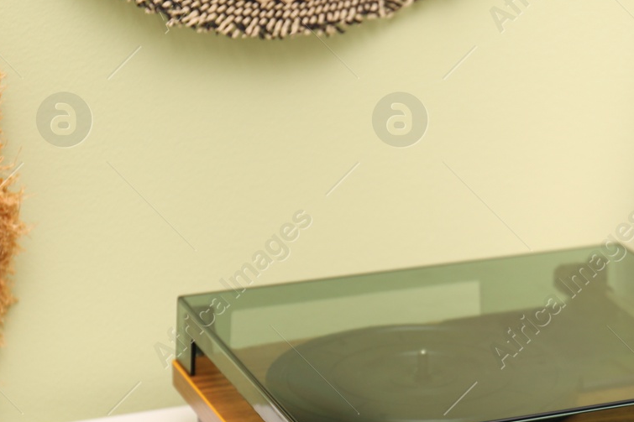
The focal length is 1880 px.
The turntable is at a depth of 1.2 m.
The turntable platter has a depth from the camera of 1.2 m.
